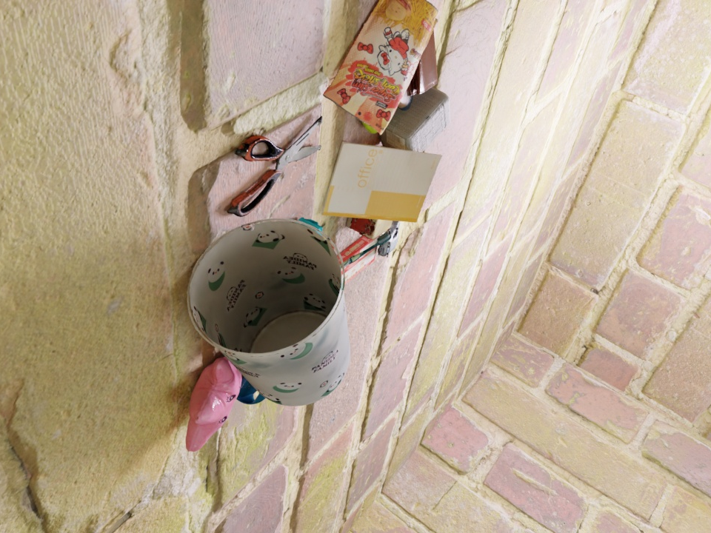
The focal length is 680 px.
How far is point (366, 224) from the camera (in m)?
1.290
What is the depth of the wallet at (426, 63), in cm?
117.5
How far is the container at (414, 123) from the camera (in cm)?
127.0
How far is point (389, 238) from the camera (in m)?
1.486
